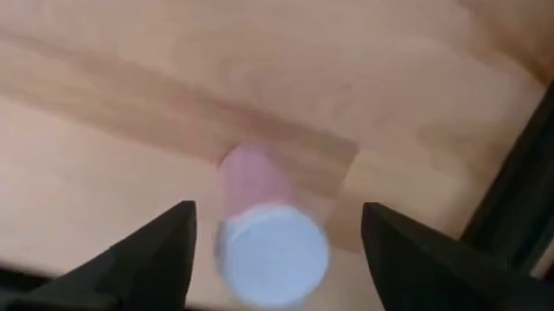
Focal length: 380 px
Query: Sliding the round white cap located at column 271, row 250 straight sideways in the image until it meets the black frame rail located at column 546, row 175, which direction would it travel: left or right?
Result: right
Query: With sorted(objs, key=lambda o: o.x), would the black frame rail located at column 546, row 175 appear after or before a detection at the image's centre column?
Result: after
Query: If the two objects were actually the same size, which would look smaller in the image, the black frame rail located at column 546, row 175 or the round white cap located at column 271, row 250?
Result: the black frame rail
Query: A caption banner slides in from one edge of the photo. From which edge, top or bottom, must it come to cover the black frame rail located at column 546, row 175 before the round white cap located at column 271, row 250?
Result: top
